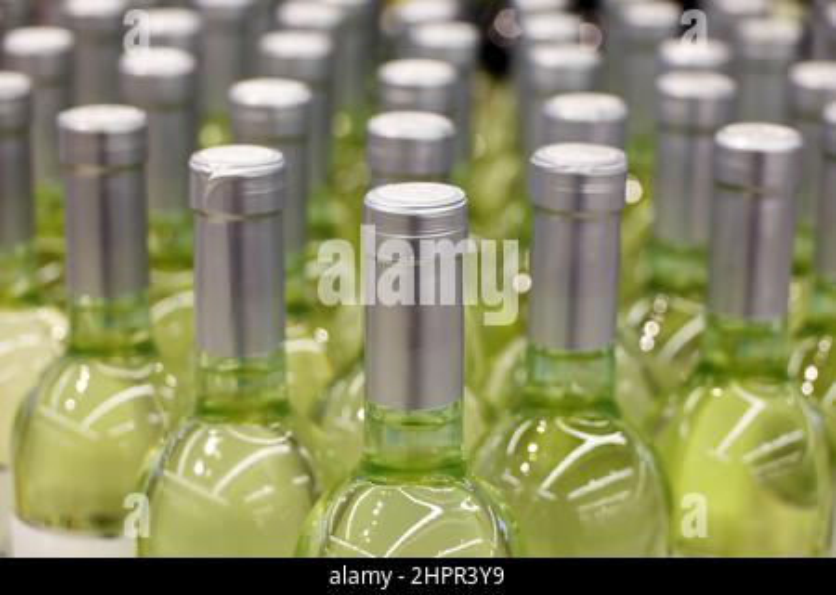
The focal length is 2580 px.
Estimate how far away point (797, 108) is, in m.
1.026
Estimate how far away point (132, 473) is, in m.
0.905
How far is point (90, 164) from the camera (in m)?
0.864
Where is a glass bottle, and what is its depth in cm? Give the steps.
Position in the image: (97, 361)
Edge pixels: (75, 555), (116, 108)
Apparent size = √((116 - 75)² + (555 - 108)²) = 449 px
Real size ≈ 15.6 cm
Distance = focal length · real size / apparent size = 2580 · 15.6 / 449 = 89.6 cm
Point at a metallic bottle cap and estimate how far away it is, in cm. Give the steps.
Position in the image: (428, 302)
Edge pixels: (413, 408), (417, 185)
Apparent size = √((417 - 413)² + (408 - 185)²) = 223 px
Real size ≈ 6.6 cm
Distance = focal length · real size / apparent size = 2580 · 6.6 / 223 = 76.4 cm
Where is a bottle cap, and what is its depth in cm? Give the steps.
Position in the image: (411, 145)
Edge pixels: (368, 142), (454, 149)
Apparent size = √((454 - 368)² + (149 - 142)²) = 86 px
Real size ≈ 2.9 cm
Distance = focal length · real size / apparent size = 2580 · 2.9 / 86 = 87.0 cm
